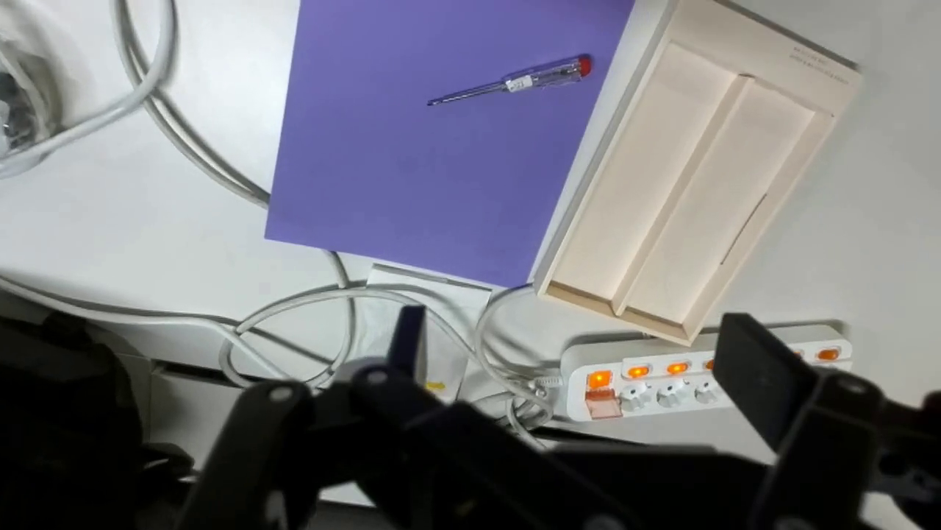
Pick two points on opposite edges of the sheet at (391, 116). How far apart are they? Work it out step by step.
Physical size: about 25.9 cm
Opposite edges: (286, 101), (578, 145)
Size in the image = sqrt((578 - 286)^2 + (145 - 101)^2) = 295 px
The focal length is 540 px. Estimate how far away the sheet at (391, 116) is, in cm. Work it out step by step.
Depth = focal length * physical size / size in the image = 540 * 25.9 / 295 = 47.4 cm
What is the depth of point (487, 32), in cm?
44.6
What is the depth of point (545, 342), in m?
0.595
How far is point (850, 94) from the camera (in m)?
0.467
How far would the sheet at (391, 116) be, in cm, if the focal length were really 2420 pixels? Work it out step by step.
Depth = focal length * physical size / size in the image = 2420 * 25.9 / 295 = 212.5 cm
